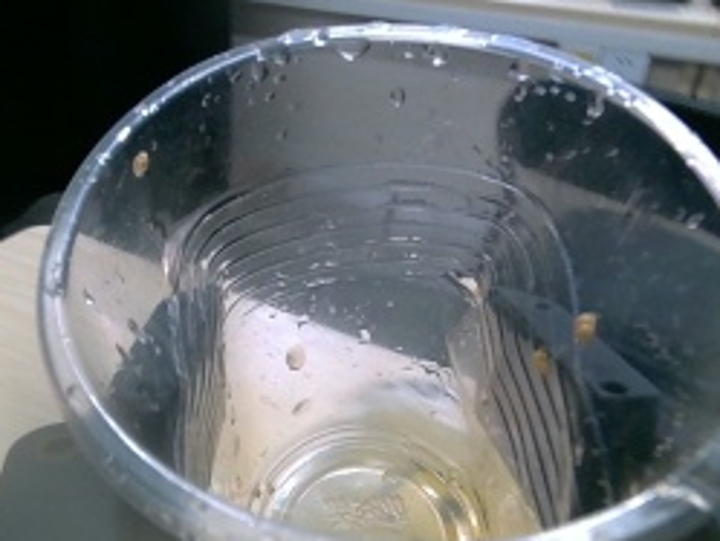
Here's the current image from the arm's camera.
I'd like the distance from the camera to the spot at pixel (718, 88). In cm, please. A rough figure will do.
roughly 135 cm
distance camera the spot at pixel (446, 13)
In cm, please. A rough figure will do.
roughly 148 cm
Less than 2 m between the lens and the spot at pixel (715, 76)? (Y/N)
Y
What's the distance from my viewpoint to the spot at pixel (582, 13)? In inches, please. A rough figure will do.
roughly 54 in
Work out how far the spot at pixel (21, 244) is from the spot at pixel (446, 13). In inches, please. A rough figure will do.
roughly 46 in
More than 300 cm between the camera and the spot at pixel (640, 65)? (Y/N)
N
